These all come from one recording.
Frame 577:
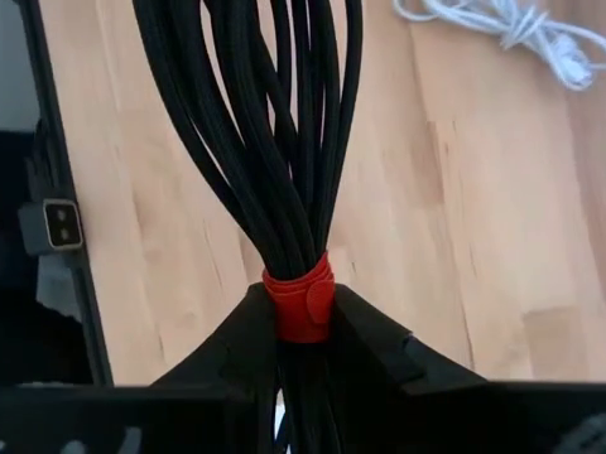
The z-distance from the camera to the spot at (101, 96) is 37.3 centimetres.
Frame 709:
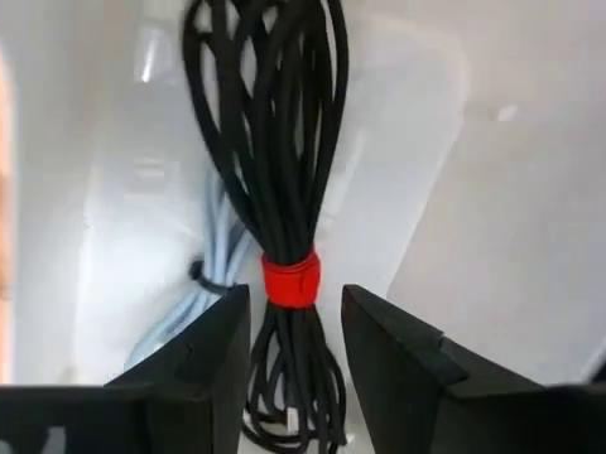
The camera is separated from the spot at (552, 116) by 16.1 centimetres.
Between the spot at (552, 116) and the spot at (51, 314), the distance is 20.9 centimetres.
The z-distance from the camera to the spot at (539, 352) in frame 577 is 37.6 centimetres.
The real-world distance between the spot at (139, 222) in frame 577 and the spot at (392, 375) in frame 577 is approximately 35.5 centimetres.
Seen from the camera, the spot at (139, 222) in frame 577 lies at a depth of 37.5 centimetres.
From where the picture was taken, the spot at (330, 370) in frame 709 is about 15.2 centimetres away.
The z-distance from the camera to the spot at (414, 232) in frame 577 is 37.3 centimetres.
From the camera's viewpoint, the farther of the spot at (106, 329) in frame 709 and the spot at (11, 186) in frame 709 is the spot at (106, 329) in frame 709.
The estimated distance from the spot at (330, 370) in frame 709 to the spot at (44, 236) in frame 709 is 11.7 centimetres.
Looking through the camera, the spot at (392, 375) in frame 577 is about 6.4 centimetres away.
